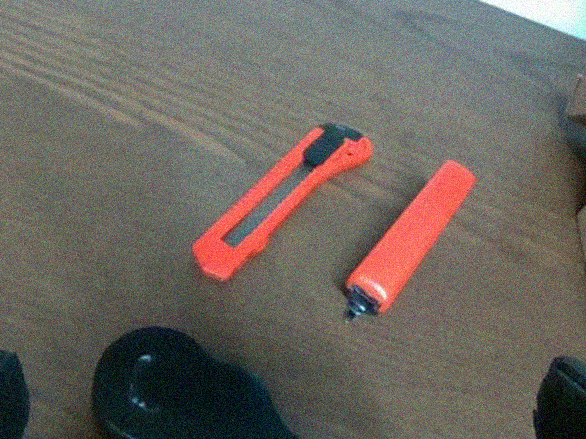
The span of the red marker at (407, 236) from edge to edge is 2 cm.
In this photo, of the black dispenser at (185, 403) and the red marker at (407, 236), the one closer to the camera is the black dispenser.
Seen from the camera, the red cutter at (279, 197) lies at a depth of 29 cm.
